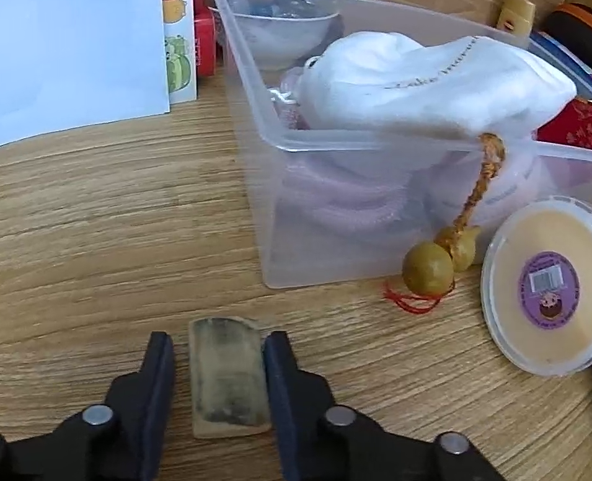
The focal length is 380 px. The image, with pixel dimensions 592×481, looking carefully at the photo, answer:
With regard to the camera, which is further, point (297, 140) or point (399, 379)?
point (399, 379)

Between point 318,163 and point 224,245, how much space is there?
7.4 centimetres

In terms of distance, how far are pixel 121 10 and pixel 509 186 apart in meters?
0.20

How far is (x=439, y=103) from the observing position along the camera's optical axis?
101 millimetres

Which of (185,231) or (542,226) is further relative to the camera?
(185,231)

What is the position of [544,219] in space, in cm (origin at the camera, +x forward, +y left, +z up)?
(12.5, -9.7, 0.9)

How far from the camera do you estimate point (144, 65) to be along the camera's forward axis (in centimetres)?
19.1

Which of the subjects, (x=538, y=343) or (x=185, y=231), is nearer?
(x=538, y=343)

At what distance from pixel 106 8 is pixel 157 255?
137 mm

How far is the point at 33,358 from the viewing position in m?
0.11

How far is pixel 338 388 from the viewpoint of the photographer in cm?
12.7

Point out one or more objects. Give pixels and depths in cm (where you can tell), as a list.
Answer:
- wooden desk [97, 268]: 14.0 cm
- clear plastic bin [344, 194]

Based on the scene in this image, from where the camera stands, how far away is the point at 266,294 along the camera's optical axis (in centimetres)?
14.8

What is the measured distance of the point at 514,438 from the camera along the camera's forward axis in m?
0.12

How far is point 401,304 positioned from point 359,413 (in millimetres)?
76

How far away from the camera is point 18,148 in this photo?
0.595 feet

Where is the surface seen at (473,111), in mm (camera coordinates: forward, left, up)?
(98, -53, 36)

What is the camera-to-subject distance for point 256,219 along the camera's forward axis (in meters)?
0.16
